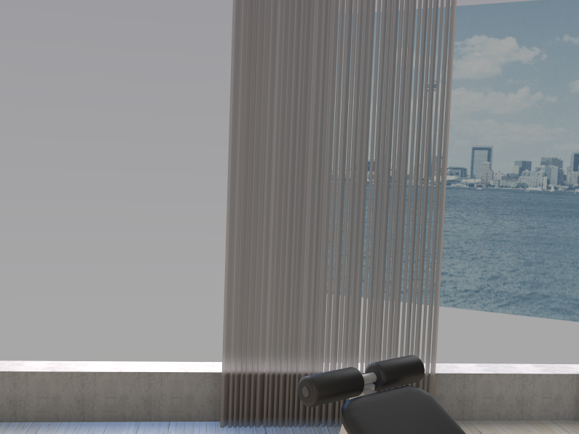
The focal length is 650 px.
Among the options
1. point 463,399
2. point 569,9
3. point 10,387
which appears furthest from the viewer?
point 569,9

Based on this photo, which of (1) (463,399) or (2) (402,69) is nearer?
(2) (402,69)

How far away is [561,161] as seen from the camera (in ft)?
98.5

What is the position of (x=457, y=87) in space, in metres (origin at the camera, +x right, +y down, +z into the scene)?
(8.16, -6.27, 31.68)

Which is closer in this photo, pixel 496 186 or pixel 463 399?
pixel 463 399

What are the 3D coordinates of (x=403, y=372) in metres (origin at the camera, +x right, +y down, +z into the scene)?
(0.33, 0.46, 1.89)

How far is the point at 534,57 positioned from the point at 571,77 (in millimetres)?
1858

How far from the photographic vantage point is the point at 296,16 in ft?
10.4

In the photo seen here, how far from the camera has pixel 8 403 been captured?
319 centimetres

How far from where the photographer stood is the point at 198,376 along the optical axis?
10.8ft

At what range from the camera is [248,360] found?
10.7 feet

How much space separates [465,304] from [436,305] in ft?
98.3

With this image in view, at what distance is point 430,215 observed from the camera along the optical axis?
10.9ft

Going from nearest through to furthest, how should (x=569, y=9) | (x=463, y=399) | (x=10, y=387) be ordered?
(x=10, y=387) < (x=463, y=399) < (x=569, y=9)

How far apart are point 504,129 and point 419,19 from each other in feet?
96.7

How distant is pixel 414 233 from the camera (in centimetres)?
332

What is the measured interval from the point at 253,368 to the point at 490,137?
98.3 ft

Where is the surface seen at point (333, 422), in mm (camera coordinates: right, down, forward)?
(232, 1074, 3358)

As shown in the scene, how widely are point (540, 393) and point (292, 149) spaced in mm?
1900

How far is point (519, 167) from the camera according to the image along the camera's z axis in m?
30.7

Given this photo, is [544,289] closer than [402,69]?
No

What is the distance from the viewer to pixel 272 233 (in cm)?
322

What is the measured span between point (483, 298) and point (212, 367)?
98.7 ft
